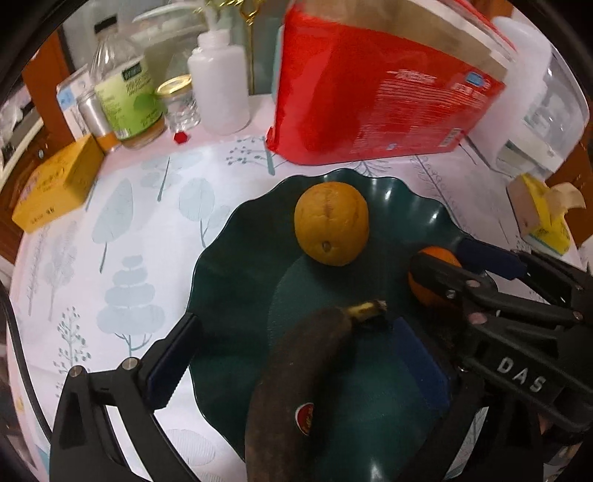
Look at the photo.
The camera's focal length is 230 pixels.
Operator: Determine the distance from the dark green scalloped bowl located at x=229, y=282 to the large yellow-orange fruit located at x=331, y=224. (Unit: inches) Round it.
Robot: 3
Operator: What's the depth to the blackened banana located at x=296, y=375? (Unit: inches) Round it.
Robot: 4
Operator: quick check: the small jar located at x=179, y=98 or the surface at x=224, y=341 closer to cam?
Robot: surface at x=224, y=341
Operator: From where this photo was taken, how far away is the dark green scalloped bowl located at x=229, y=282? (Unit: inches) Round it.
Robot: 6
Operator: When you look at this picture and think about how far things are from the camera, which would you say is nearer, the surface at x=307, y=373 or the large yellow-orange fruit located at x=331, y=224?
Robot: surface at x=307, y=373
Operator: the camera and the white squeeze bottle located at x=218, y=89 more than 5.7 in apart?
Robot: Yes
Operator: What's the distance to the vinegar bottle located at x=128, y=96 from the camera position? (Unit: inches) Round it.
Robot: 6
